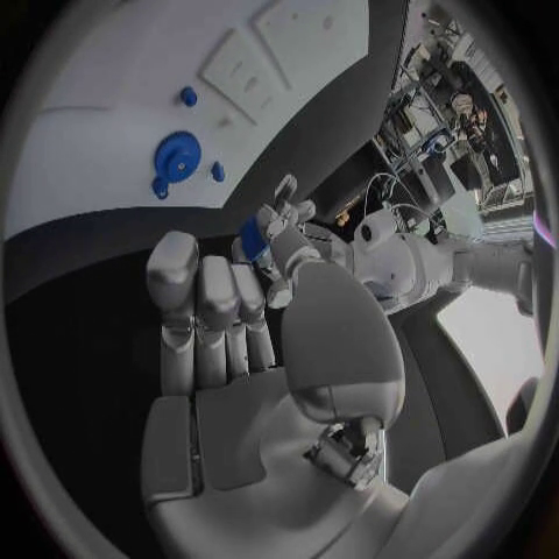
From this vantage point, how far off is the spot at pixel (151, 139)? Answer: Somewhere near 11.2 cm.
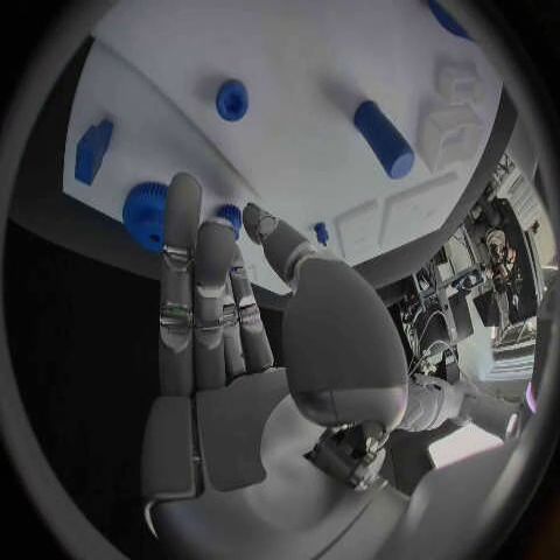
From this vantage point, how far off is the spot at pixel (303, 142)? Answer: Somewhere near 8.5 cm.
